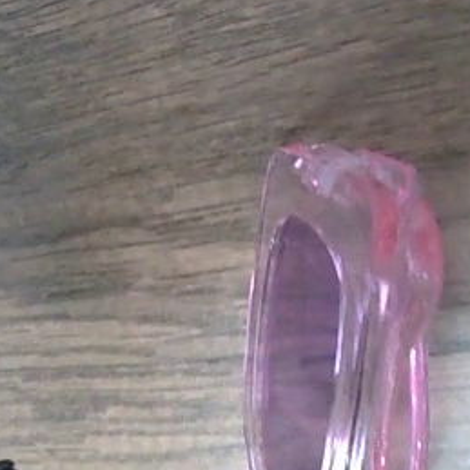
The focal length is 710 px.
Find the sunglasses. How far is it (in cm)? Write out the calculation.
Location: (336, 381)
Endpoints: (245, 421), (426, 437)
Span in the image = sqrt((426 - 245)^2 + (437 - 421)^2) = 182 px
True span ≈ 3.6 cm
Depth = focal length * true span / span in the image = 710 * 3.6 / 182 = 14.0 cm
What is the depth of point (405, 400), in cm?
12.8
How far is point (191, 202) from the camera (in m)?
0.14
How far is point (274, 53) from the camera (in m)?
0.12
